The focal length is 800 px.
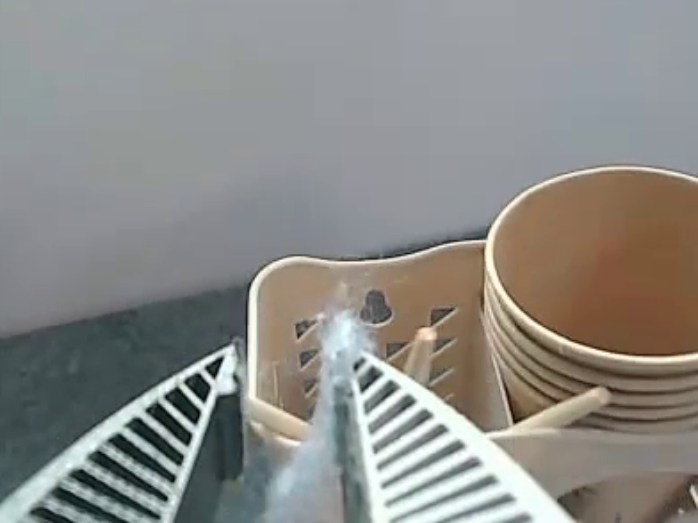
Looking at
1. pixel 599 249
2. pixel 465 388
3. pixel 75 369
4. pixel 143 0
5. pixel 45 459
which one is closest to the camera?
pixel 599 249

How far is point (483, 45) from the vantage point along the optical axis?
0.423 metres

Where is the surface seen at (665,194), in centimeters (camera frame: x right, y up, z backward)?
(9.0, 1.9, -23.9)

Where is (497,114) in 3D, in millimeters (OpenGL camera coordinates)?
(83, 82, -456)

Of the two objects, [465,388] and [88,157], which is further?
[88,157]

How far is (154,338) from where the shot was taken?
458 millimetres

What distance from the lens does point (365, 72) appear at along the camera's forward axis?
417 millimetres

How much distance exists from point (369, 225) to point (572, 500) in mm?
259

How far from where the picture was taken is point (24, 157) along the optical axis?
0.400 metres

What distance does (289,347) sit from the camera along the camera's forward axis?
0.919ft

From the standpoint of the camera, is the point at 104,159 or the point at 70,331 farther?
the point at 70,331

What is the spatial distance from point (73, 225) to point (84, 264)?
2.9 centimetres

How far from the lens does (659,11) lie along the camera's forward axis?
1.428 ft

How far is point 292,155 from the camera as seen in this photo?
44.0 cm

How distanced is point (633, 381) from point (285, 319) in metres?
0.116

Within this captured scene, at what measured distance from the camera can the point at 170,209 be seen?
17.41 inches

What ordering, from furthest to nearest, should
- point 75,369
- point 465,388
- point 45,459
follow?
point 75,369 → point 45,459 → point 465,388

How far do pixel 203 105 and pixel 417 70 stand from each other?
0.114 meters

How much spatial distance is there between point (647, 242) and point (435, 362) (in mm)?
87

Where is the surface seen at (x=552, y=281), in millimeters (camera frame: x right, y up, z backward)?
(64, -6, -261)

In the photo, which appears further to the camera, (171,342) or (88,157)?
(171,342)

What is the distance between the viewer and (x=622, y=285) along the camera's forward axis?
0.860ft

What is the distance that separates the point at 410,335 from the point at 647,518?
92 mm
